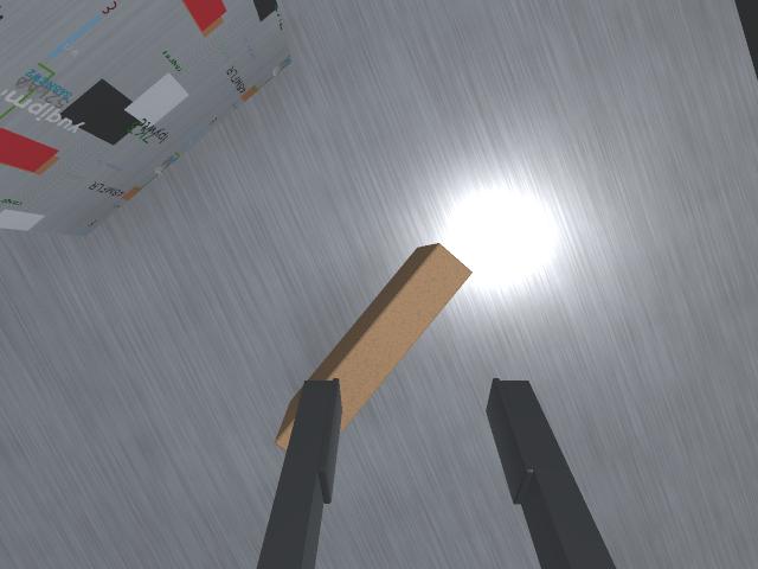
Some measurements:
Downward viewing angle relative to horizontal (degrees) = 83°
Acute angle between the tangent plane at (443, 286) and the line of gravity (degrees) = 90°
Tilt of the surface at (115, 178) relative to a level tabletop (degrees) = 90°
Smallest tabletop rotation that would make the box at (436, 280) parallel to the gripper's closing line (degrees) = 50°
